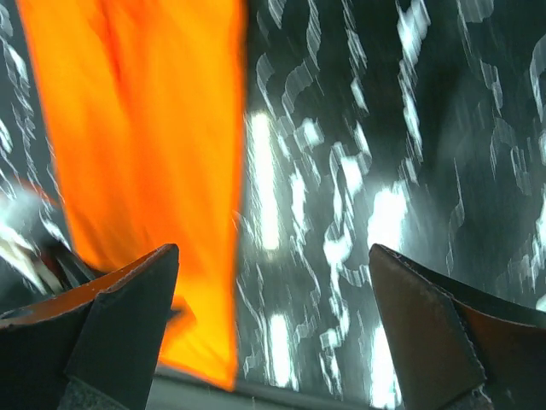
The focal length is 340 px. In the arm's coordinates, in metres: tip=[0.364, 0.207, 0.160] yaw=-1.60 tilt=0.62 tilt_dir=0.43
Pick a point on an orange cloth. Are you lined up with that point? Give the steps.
Orange cloth: at (141, 77)
Going straight down, the gripper lands at: (328, 177)
Error right in the picture ≈ -0.169 m
Error up in the picture ≈ 0.084 m
Picture right, in the arm's axes = (cos(yaw), sin(yaw)) = (cos(-1.60), sin(-1.60)) = (-0.029, -1.000)
Picture up, in the arm's axes = (-sin(yaw), cos(yaw)) = (1.000, -0.029)
Move = error right × picture right + error up × picture up = -0.169 × (-0.029, -1.000) + 0.084 × (1.000, -0.029) = (0.089, 0.167) m
New position = tip + move = (0.364, 0.207) + (0.089, 0.167) = (0.453, 0.374) m
Distance to move = √(0.089² + 0.167²) = 0.189 m
Lined up (within 0.02 m)? 0.189 ≥ 0.02, so no
